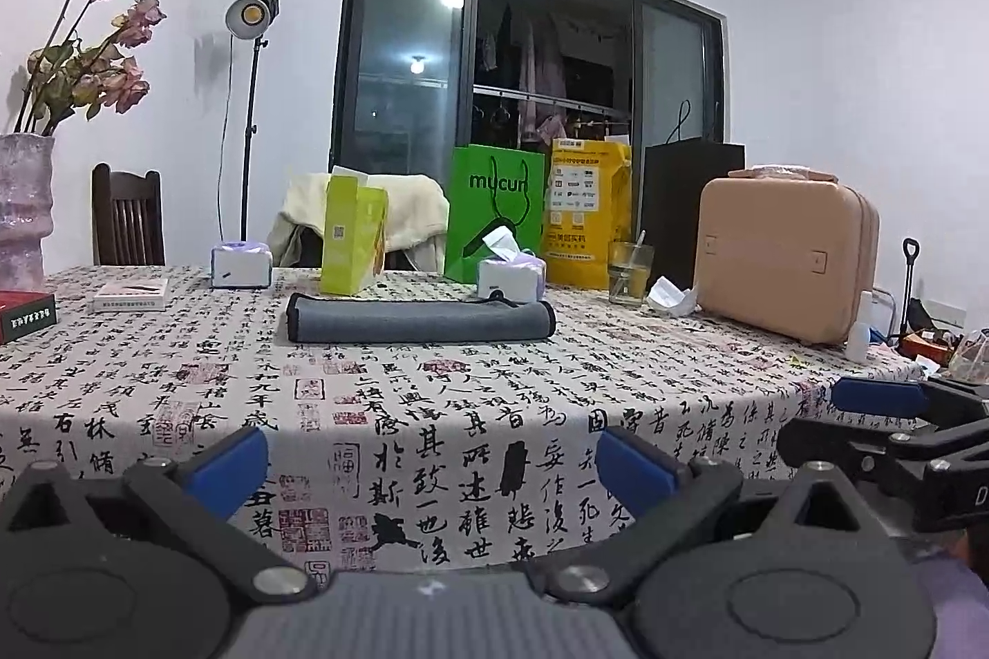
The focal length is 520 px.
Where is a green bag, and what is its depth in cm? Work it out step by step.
Position in the image: (495, 187)
Edge pixels: (449, 212), (542, 219)
Apparent size = √((542 − 449)² + (219 − 212)²) = 93 px
Physical size ≈ 18.9 cm
Depth = focal length × physical size ÷ apparent size = 520 × 18.9 ÷ 93 = 105.7 cm
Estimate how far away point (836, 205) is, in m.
0.538
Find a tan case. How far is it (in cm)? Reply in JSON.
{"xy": [787, 253], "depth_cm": 62.8}
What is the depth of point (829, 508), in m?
0.068
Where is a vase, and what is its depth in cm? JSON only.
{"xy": [12, 218], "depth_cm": 52.3}
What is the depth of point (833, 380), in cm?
46.0
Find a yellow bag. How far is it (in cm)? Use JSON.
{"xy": [591, 172], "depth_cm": 100.5}
